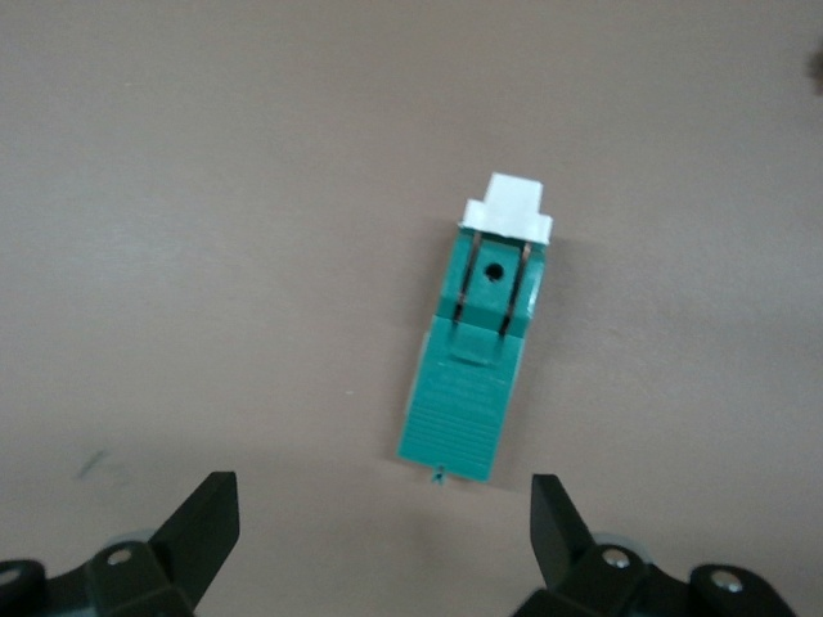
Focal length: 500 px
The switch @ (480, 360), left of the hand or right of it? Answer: right
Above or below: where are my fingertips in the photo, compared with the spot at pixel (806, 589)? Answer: above
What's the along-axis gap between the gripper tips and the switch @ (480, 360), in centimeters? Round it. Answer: approx. 7 centimeters
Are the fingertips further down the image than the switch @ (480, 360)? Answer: yes
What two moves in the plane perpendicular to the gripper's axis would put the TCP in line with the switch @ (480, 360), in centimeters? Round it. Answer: right 4 centimeters, then up 4 centimeters
